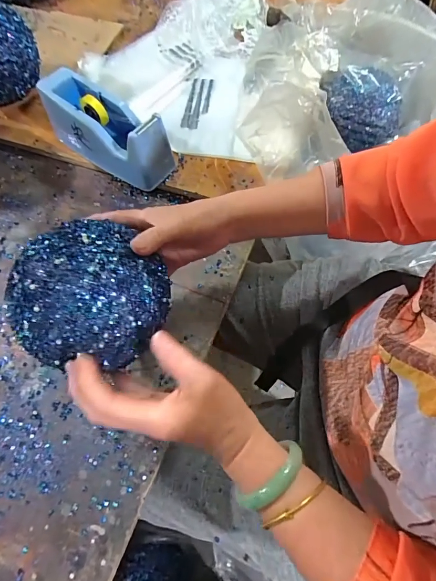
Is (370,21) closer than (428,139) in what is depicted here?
No

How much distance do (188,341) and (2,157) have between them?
0.44 meters

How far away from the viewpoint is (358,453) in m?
0.34

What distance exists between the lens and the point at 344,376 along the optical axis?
36.8 centimetres

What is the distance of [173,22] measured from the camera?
627 mm

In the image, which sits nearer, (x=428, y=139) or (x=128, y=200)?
(x=428, y=139)

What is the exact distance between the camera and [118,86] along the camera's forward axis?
613mm

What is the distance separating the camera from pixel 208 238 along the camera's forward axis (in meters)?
0.37

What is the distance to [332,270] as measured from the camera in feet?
1.65

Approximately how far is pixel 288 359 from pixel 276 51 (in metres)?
0.51

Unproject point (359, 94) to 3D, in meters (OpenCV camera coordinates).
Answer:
(0.242, -0.336, 0.563)

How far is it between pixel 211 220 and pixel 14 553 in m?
0.39

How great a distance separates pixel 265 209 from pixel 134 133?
209mm

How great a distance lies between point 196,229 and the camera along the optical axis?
34.8cm

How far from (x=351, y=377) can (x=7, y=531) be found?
0.38m

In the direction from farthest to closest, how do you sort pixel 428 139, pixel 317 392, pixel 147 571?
pixel 147 571
pixel 317 392
pixel 428 139

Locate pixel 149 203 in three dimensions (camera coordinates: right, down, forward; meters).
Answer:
(-0.106, -0.136, 0.527)

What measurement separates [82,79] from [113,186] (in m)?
0.16

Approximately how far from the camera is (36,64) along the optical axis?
554 mm

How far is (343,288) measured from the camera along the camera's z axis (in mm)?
478

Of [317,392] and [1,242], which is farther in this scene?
[1,242]

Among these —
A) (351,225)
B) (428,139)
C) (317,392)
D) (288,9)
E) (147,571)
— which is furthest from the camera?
(147,571)

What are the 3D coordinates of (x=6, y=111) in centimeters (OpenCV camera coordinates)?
(-36.6, -31.1, 58.4)
